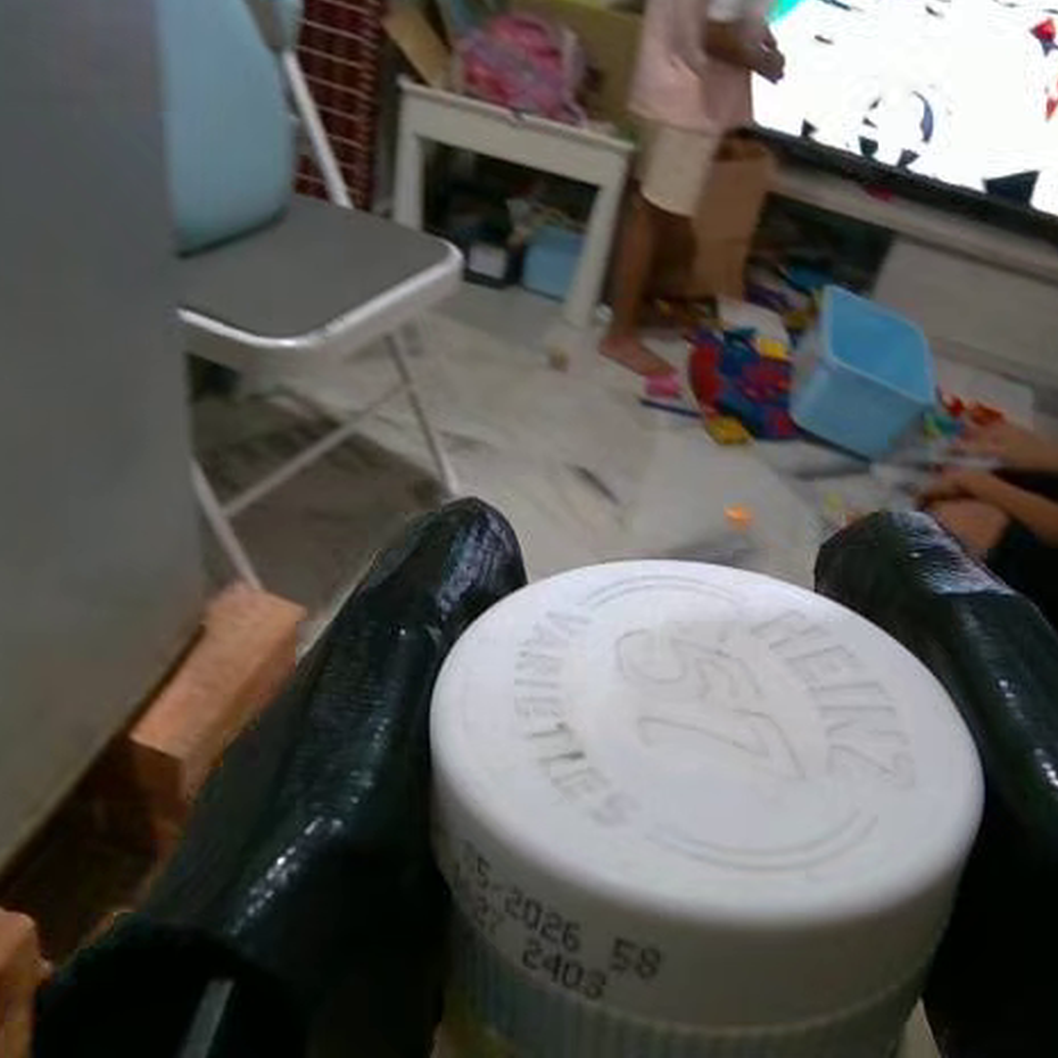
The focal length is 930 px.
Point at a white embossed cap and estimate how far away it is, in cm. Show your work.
Pixel: (711, 786)
Edges: (438, 811), (979, 806)
Size in the image = √((979 − 438)² + (811 − 806)²) = 541 px
Real size ≈ 3.5 cm
Depth = focal length × real size ÷ size in the image = 930 × 3.5 ÷ 541 = 6.0 cm
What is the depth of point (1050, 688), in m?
0.07
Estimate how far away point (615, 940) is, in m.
0.06
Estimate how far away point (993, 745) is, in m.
0.06
